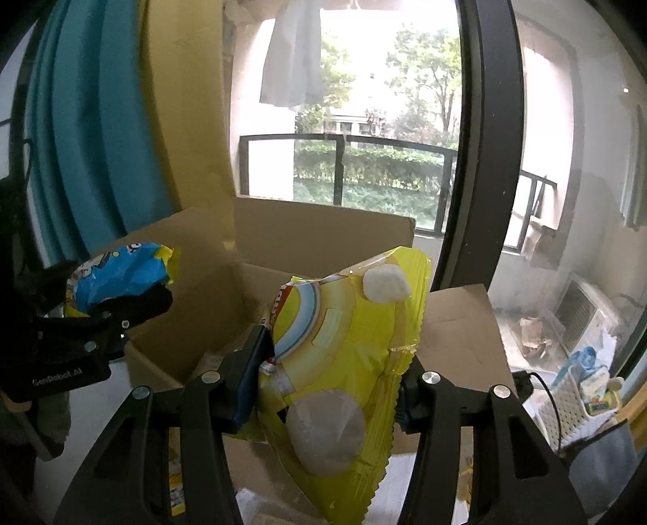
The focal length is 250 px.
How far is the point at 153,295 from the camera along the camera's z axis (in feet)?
0.416

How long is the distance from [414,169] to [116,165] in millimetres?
1680

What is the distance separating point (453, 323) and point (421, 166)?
1.581 m

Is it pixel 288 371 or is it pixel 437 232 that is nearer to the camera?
pixel 288 371

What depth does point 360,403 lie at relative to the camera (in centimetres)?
7.2

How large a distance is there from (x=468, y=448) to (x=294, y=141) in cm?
186.3

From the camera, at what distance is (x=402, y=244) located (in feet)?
0.996

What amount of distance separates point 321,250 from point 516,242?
77.59 inches

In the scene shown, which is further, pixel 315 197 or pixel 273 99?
pixel 315 197

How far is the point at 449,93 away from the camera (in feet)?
4.056

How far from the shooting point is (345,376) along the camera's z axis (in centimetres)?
7.6

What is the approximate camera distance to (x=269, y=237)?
1.195 feet

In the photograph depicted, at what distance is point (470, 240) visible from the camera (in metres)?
0.272

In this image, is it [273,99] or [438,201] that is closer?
[273,99]

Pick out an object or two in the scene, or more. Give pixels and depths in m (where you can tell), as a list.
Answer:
- yellow bag (340, 364): 0.079 m
- open box (307, 242): 0.347 m
- basket (566, 408)

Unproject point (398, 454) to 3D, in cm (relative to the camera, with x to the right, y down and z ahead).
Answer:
(5.5, 13.5, 13.1)

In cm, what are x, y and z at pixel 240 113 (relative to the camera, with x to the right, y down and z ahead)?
(-59.0, -111.7, 154.8)

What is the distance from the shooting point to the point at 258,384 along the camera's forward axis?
0.276 feet
